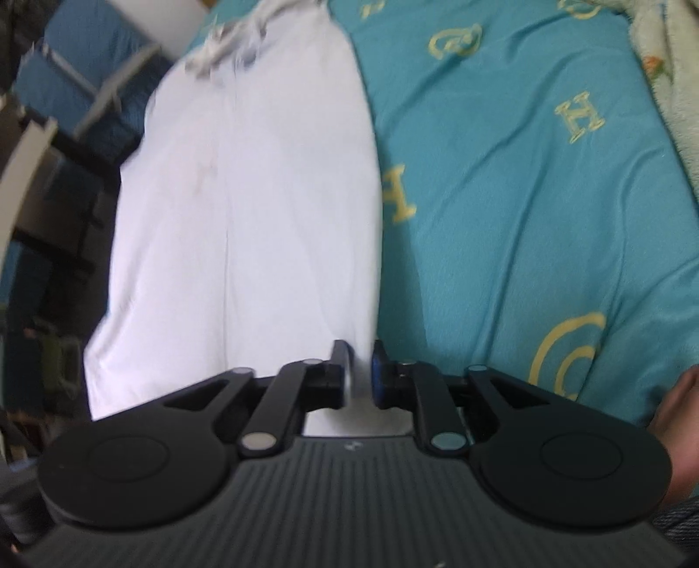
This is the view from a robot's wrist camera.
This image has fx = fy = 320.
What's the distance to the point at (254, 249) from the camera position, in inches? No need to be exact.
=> 10in
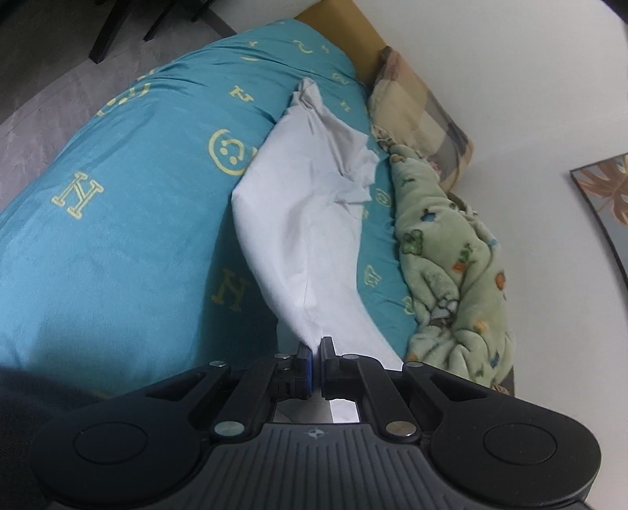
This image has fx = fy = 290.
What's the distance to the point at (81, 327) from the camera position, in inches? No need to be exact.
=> 7in
